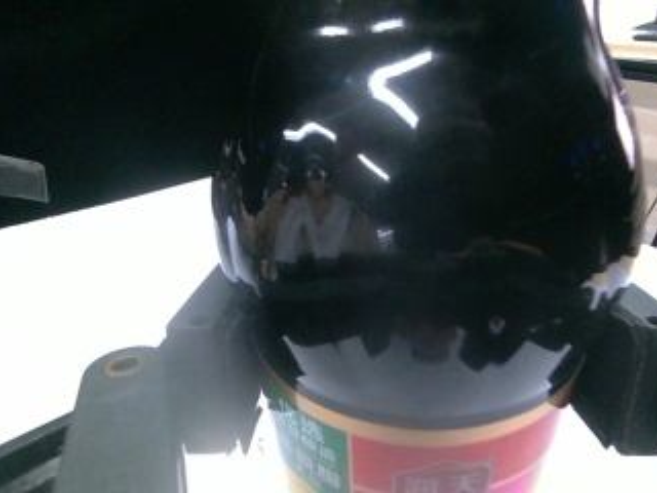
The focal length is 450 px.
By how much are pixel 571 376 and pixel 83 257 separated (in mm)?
422

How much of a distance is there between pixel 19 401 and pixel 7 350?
5.5cm

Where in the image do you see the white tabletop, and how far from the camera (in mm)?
(56, 288), 365 mm

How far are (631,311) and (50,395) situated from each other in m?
0.30

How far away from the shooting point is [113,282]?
36.9 centimetres

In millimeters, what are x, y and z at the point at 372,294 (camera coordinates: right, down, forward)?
(5, 6, 53)

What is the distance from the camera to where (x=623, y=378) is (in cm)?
7.0

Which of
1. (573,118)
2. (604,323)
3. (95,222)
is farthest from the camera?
(95,222)

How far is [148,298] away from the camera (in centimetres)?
34.6

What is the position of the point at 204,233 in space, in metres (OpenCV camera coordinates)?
(-0.117, -0.013, 0.435)

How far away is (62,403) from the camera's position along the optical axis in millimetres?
262

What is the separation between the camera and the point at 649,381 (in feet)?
0.22

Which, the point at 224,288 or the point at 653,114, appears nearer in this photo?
the point at 224,288

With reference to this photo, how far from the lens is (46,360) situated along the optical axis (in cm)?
29.3

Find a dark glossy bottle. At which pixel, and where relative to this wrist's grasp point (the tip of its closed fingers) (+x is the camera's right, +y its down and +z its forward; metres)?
(423, 185), offset (-0.008, -0.013, -0.063)

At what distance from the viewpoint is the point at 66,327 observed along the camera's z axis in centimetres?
32.2

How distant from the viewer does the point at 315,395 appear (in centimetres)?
6.6

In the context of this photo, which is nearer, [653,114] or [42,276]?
[42,276]

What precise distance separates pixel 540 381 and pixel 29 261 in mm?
445
